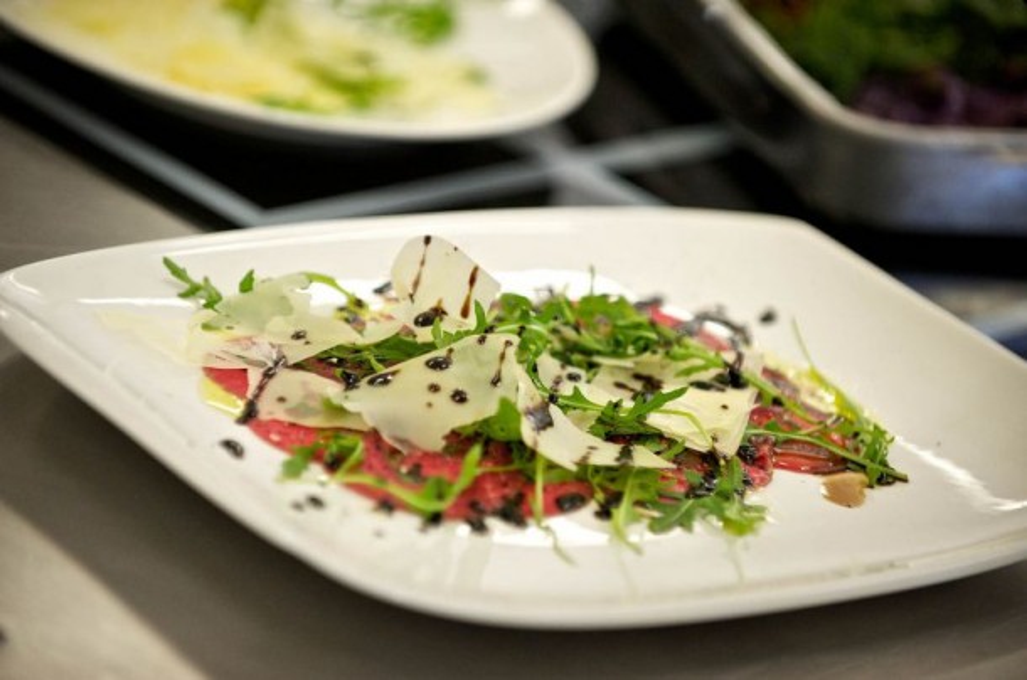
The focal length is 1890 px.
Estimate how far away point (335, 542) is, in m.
0.432
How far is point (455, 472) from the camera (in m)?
0.471
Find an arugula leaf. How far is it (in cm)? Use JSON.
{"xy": [711, 505], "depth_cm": 47.7}
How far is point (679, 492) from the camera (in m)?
0.487
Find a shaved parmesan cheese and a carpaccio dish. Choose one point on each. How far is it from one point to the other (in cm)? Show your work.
Shaved parmesan cheese: at (275, 327), depth ≈ 50.7 cm
Carpaccio dish: at (524, 398), depth ≈ 48.1 cm
Difference in the image plane ≈ 6.9 cm
Depth difference = 50.7 - 48.1 = 2.6 cm
Total distance = √(difference in the image plane² + depth difference²) = √(6.9² + 2.6²) = 7.4 cm
